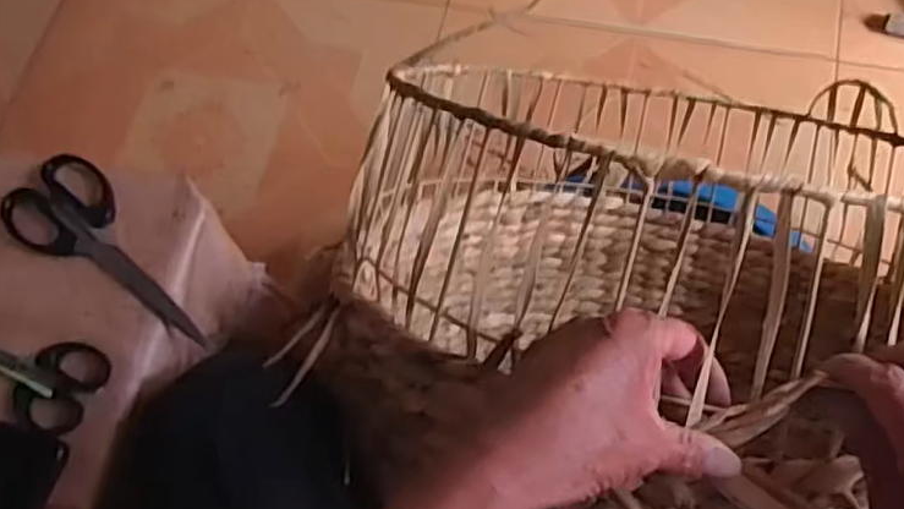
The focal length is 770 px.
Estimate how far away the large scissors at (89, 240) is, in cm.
57.8
